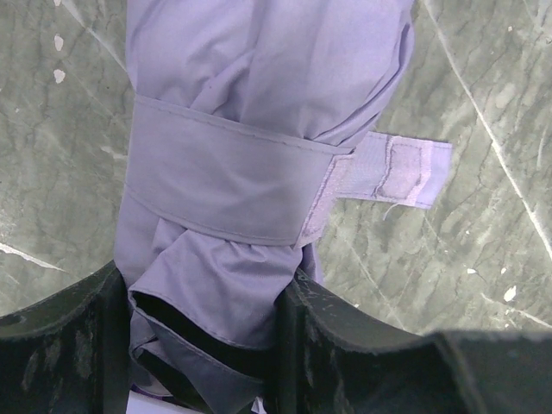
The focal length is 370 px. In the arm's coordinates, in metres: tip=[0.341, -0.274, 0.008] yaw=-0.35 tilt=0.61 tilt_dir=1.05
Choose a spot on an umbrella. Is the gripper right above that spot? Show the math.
Umbrella: pixel (266, 77)
Spot straight below the gripper: (206, 252)
Error right in the image ≈ 0.011 m
Error up in the image ≈ 0.065 m
Image right, in the arm's axes = (cos(yaw), sin(yaw)) = (cos(-0.35), sin(-0.35)) = (0.939, -0.343)
Image up, in the arm's axes = (-sin(yaw), cos(yaw)) = (0.343, 0.939)
Move = error right × image right + error up × image up = 0.011 × (0.939, -0.343) + 0.065 × (0.343, 0.939) = (0.033, 0.057) m
Target = tip + move = (0.341, -0.274) + (0.033, 0.057) = (0.374, -0.217) m
Length of the move = √(0.033² + 0.057²) = 0.066 m
Lined up (within 0.02 m)? 0.066 ≥ 0.02, so no
